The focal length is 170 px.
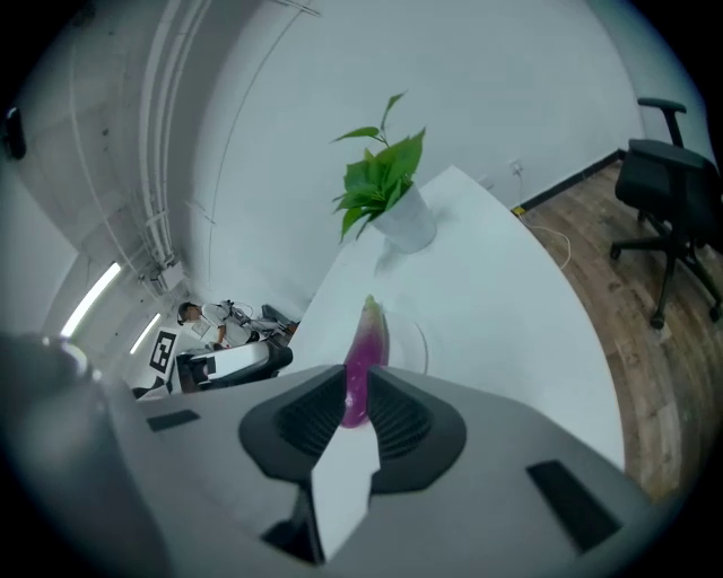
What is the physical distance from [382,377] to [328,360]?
0.234 meters

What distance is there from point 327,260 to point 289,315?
187.7 cm

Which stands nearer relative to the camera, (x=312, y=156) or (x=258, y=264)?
(x=312, y=156)

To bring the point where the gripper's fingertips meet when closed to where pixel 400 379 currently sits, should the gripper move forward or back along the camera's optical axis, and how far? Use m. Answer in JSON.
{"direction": "back", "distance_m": 0.024}

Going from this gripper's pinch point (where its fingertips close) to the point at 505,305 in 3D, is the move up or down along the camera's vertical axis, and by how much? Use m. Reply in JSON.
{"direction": "up", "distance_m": 0.035}

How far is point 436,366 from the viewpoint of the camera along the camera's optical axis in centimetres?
14.9

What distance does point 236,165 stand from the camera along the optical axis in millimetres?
1250

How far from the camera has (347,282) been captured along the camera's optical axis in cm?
47.3

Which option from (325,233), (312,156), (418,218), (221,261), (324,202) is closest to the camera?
(418,218)

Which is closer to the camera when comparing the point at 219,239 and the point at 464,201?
the point at 464,201

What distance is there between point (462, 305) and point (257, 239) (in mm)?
2336

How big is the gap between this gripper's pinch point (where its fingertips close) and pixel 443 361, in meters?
0.098

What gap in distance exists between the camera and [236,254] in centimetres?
226.3

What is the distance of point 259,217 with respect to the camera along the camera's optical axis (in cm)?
165.4

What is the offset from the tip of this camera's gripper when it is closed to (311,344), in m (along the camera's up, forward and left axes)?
(-0.089, 0.280, 0.111)

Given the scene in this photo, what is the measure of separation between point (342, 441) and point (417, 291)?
219 mm

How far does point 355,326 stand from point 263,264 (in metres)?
2.416

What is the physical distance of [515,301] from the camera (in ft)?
0.406

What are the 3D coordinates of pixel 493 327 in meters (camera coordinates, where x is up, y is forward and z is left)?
(-0.038, 0.129, -0.120)

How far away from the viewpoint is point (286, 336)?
3069 millimetres

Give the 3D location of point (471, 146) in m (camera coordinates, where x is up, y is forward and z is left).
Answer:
(0.874, 0.771, -0.695)

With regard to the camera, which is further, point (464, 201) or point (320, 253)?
point (320, 253)

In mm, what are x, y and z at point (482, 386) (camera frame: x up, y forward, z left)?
(-81, 107, -98)

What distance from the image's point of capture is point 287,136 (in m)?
1.008

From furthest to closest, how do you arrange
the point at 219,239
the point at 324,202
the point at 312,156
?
the point at 219,239, the point at 324,202, the point at 312,156

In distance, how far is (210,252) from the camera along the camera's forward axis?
2435mm

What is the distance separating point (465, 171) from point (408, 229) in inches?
43.43
